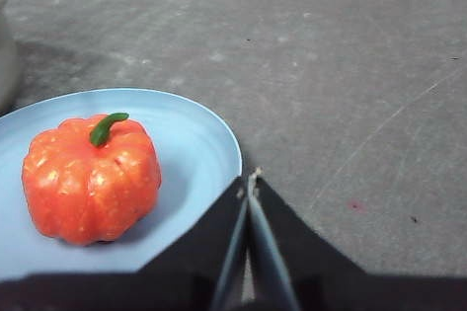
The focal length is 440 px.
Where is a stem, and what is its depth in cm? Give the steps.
Position in the image: (99, 134)
Endpoints: (91, 143), (119, 112)
Size in pixels = √((119 − 91)² + (143 − 112)²) = 42 px
Physical size ≈ 2.4 cm
Distance from the camera = focal length × physical size ÷ size in pixels = 440 × 2.4 ÷ 42 = 25.1 cm
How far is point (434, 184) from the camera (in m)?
0.312
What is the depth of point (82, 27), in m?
0.543
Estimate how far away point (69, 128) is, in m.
0.268
